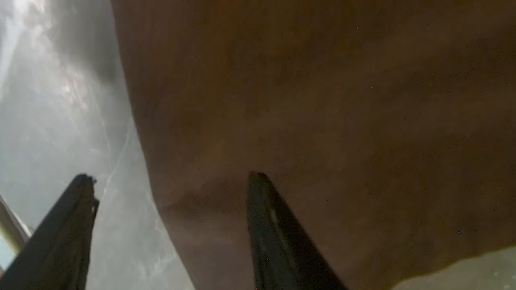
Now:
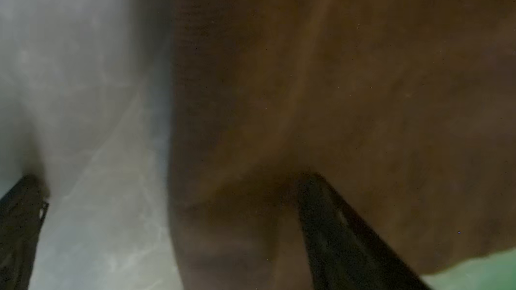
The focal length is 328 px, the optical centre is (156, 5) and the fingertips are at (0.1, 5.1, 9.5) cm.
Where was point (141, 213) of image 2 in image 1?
[155, 225]
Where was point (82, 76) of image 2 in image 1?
[88, 121]
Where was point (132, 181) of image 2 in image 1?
[142, 197]
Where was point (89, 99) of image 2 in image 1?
[96, 137]
